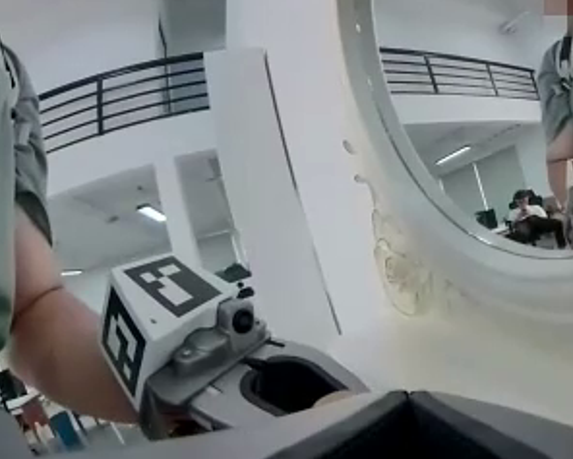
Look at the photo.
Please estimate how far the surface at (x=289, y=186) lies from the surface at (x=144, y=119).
3267mm
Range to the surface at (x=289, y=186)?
1188mm
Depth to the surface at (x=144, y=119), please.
3661mm
